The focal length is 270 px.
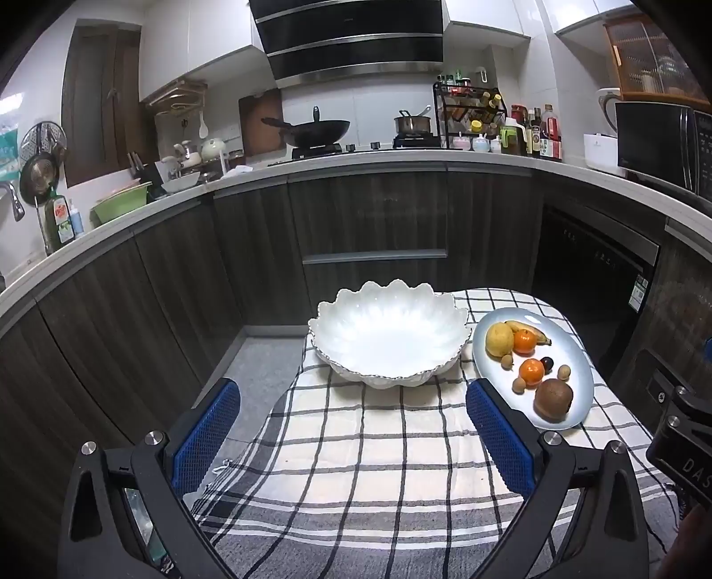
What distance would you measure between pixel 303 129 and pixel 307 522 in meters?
1.236

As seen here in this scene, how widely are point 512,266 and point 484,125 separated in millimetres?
705

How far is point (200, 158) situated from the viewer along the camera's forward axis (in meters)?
1.306

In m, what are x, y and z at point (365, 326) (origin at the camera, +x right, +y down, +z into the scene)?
(0.026, 0.049, 0.566)

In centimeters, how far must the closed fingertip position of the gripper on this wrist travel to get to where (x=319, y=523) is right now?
25.0

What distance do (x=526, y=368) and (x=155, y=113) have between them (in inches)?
77.17

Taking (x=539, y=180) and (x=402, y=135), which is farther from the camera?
(x=402, y=135)

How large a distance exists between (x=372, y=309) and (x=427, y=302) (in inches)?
4.71

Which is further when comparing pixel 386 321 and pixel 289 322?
pixel 289 322

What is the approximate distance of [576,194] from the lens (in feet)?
1.991

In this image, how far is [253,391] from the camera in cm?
107.4

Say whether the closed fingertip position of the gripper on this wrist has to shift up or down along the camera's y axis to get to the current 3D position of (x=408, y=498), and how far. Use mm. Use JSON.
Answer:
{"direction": "down", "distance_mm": 199}

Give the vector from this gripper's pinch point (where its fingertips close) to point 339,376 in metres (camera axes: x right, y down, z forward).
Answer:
(-0.023, 0.093, 0.331)

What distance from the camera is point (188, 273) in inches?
36.33

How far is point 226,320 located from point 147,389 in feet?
1.857

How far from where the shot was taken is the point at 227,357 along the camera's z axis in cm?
118.9

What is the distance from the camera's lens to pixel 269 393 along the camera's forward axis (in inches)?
41.71

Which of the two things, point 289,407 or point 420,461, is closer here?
point 420,461

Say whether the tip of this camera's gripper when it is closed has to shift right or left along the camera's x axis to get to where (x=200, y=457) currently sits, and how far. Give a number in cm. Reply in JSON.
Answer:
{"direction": "left", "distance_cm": 5.0}

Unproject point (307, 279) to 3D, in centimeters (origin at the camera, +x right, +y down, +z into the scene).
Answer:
(-19.5, -10.1, 116.9)

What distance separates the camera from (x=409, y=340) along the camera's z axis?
52.0 centimetres

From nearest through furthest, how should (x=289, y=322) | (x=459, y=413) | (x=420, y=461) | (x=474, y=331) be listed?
(x=420, y=461) → (x=459, y=413) → (x=474, y=331) → (x=289, y=322)

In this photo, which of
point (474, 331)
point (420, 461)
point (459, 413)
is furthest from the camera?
point (474, 331)

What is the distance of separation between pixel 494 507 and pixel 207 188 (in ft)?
4.286

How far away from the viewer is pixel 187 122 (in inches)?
47.59

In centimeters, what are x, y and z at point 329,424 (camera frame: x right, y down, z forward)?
(-3.5, 18.0, 37.6)

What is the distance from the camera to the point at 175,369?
2.699ft
